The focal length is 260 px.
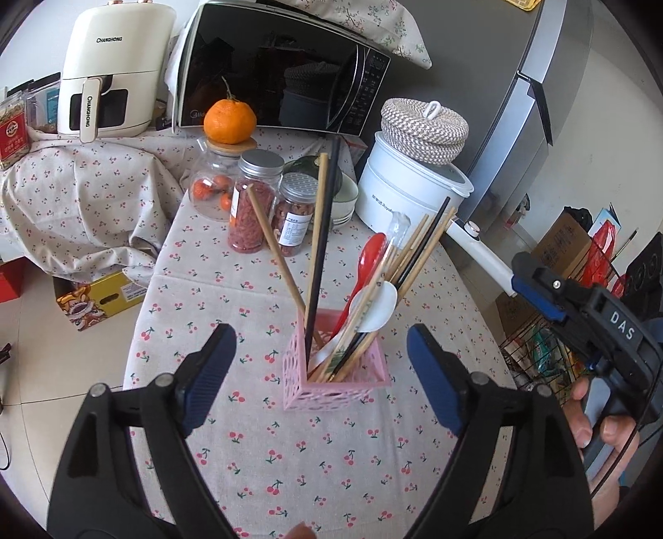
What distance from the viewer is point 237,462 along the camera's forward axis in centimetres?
17.8

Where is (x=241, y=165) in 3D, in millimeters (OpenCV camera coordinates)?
(-96, -115, 283)

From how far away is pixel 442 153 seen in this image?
1.227 ft

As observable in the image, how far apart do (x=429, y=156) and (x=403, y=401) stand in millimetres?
381

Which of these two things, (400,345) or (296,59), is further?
(296,59)

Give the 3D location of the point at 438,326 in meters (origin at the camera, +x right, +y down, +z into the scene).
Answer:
(0.202, 0.112, 0.393)

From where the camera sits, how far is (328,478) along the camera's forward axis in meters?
0.188

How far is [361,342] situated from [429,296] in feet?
0.908

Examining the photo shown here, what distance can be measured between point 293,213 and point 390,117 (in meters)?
0.232

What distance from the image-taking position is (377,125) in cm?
70.1

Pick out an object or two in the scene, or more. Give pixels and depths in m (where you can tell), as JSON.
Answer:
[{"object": "long black chopstick", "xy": [321, 253], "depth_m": 0.156}, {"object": "cherry-print tablecloth", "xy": [290, 447], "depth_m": 0.206}, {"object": "air fryer", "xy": [112, 70]}, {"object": "pink perforated basket", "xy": [334, 387], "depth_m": 0.173}, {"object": "basket stand spice jars", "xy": [246, 204]}, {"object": "red spoon", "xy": [366, 265], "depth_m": 0.205}]

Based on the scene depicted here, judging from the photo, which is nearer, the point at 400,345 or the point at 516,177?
the point at 400,345

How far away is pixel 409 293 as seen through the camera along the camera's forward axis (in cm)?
43.0

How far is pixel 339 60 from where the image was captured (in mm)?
418

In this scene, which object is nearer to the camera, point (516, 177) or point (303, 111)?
point (303, 111)

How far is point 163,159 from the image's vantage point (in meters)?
0.411

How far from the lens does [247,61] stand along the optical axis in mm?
339

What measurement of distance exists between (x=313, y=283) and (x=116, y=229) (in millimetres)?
506
